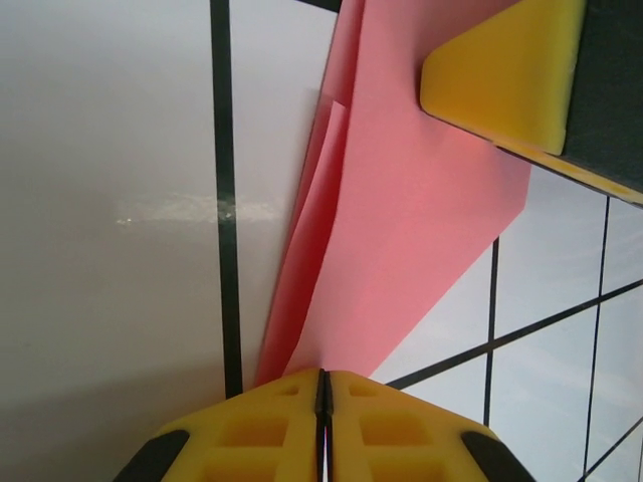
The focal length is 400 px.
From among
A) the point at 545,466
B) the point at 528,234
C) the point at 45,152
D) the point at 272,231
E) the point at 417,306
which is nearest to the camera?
the point at 45,152

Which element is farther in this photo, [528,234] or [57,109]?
[528,234]

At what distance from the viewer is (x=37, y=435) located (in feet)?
0.21

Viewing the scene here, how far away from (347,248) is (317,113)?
3.3cm

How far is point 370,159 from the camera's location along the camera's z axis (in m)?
0.10

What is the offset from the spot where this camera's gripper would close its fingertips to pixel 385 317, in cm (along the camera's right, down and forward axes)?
(1.7, -1.3, 1.7)

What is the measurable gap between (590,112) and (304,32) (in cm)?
6.2

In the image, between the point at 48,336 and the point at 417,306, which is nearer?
the point at 48,336

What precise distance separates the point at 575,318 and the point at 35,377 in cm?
20.9

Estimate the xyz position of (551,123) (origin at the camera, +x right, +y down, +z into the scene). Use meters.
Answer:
(0.048, -0.025, 0.082)

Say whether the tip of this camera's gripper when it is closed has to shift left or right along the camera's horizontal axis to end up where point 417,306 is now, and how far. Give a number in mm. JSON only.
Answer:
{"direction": "right", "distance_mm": 28}

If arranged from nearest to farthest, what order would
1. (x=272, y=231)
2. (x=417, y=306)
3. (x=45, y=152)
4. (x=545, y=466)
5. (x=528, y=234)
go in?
(x=45, y=152)
(x=272, y=231)
(x=417, y=306)
(x=528, y=234)
(x=545, y=466)

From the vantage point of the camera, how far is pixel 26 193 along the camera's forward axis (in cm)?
6.1

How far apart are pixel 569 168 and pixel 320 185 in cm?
5.8

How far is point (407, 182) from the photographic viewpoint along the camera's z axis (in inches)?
4.33

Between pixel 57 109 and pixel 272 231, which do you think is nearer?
pixel 57 109

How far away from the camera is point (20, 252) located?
0.06 meters

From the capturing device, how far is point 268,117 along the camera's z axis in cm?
8.4

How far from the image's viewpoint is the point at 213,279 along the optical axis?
81 mm

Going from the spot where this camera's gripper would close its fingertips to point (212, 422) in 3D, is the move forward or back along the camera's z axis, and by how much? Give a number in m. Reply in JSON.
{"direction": "back", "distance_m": 0.027}

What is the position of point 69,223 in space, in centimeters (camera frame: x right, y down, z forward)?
(-4.1, -0.3, 6.5)

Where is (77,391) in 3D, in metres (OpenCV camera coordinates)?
(-0.042, 0.026, 0.068)

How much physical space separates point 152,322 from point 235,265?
0.02 m

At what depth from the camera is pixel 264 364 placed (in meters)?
0.09

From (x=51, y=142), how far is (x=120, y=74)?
0.052 ft

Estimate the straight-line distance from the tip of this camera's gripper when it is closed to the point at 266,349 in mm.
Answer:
17

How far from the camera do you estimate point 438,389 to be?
0.425 feet
